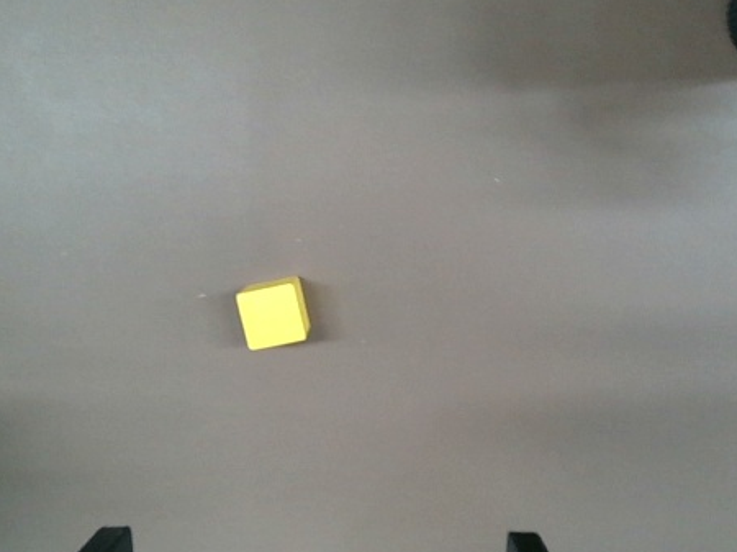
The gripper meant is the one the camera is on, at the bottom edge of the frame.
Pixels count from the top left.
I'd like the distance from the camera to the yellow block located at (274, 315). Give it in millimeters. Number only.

537

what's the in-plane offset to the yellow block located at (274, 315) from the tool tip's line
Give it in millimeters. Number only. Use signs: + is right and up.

[-65, +18]

